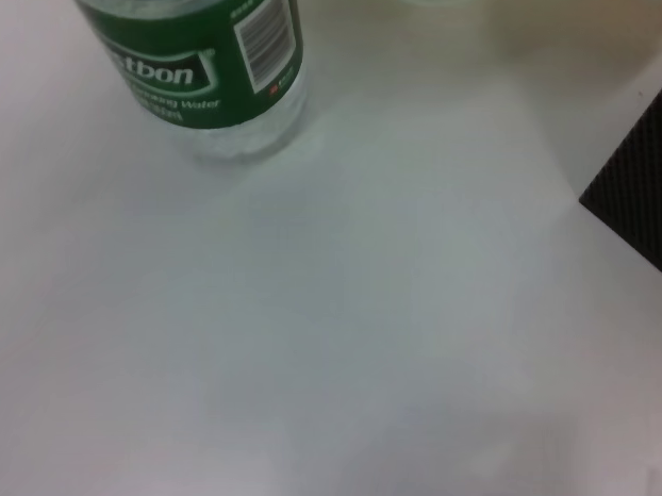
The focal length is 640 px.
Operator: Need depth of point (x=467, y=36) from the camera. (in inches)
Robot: 9.6in.
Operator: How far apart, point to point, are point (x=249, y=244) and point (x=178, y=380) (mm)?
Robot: That's roughly 51mm.
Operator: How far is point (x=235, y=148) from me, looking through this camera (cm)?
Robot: Its depth is about 22.1cm.
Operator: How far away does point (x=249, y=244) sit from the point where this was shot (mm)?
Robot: 222mm or so.
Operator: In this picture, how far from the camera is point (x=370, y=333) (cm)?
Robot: Point (x=370, y=333) sits about 21.0cm away.
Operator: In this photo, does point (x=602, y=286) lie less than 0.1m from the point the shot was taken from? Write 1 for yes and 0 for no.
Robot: 0
